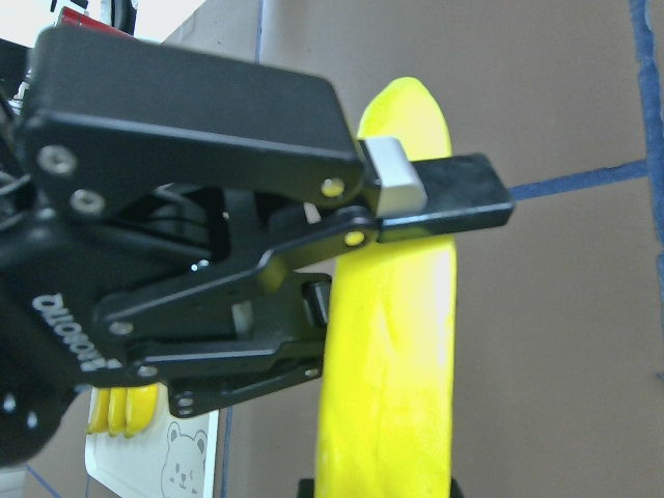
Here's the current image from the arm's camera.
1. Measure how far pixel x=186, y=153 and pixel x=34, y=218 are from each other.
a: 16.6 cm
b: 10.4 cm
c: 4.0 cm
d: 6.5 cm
c: 4.0 cm
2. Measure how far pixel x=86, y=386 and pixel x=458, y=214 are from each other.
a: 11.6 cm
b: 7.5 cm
a: 11.6 cm
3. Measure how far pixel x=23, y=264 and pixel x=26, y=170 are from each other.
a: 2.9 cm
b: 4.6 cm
a: 2.9 cm
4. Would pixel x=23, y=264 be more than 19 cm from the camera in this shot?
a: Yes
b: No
b: No
